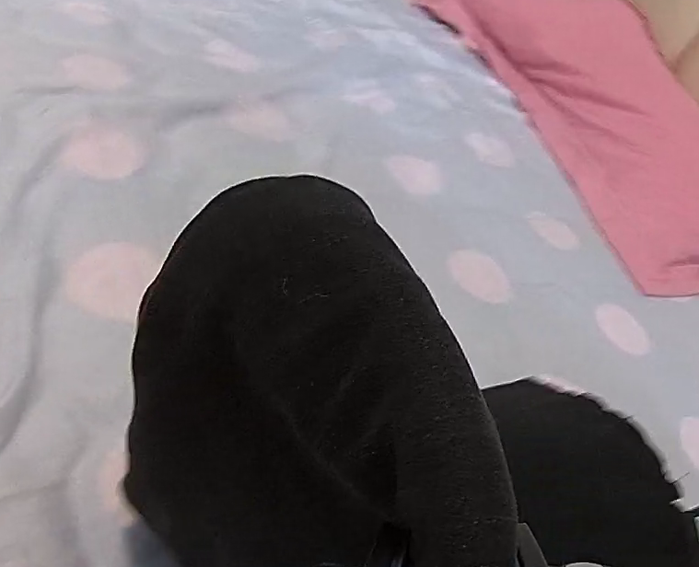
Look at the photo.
Give me the direct distance from the spot at pixel (105, 373) to the spot at pixel (175, 191).
1. 3.8 in 2. 7.7 in
Answer:
2
Depth of the spot at pixel (105, 373) from the viewer?
1. 15.4 in 2. 22.4 in
Answer:
1
Estimate depth: the spot at pixel (72, 156).
1. 30.3 in 2. 20.5 in
Answer:
2
The spot at pixel (502, 189) — depth?
1. 117.3 in 2. 60.7 in 3. 31.4 in 4. 226.6 in
Answer:
3
Looking at this photo, what's the depth of the spot at pixel (518, 61)?
1. 13.0 in 2. 23.9 in 3. 43.9 in 4. 80.6 in
Answer:
3
What distance is the spot at pixel (396, 165) from the camera at?
1. 72.9 in 2. 116.4 in 3. 28.6 in 4. 45.6 in
Answer:
3
How far back from the lens is the spot at pixel (175, 191)?
1. 2.9 in 2. 5.7 in 3. 21.3 in 4. 11.0 in
Answer:
3
